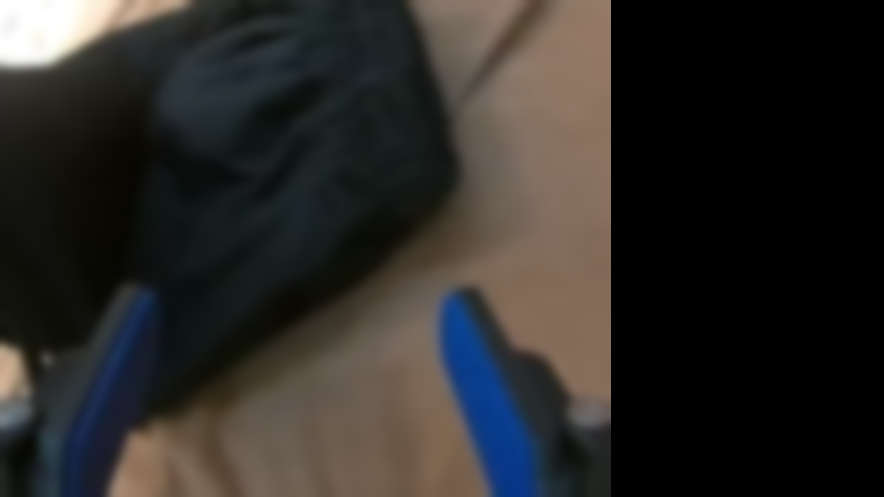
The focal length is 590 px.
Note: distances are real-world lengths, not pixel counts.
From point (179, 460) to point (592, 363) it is 0.148m.
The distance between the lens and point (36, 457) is 0.070m.
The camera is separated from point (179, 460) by 0.213m.
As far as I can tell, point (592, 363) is 0.141m from the camera.
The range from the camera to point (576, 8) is 0.183m.
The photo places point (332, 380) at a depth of 0.188m.
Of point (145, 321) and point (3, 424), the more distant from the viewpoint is point (145, 321).
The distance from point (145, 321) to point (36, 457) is 0.041m.
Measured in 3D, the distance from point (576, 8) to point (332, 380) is 0.152m.
